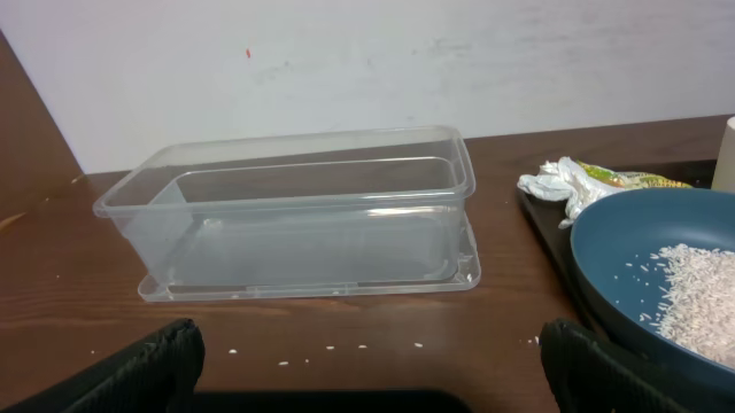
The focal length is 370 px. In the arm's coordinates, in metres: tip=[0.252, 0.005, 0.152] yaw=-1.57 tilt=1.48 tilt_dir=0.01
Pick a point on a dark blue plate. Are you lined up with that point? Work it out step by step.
Dark blue plate: pixel (644, 219)
Spot straight below the gripper: below the image
Offset right in the image ≈ 0.238 m
Offset up in the image ≈ 0.217 m
Image right, in the arm's axes = (cos(yaw), sin(yaw)) = (cos(-1.57), sin(-1.57)) = (0.001, -1.000)
Image up, in the arm's axes = (-sin(yaw), cos(yaw)) = (1.000, 0.001)
Move = offset right × image right + offset up × image up = 0.238 × (0.001, -1.000) + 0.217 × (1.000, 0.001) = (0.217, -0.238) m
New position = tip + move = (0.252, 0.005) + (0.217, -0.238) = (0.469, -0.233) m
Length of the move = √(0.217² + (-0.238)²) = 0.322 m
Lined up (within 0.02 m)? 0.322 ≥ 0.02, so no
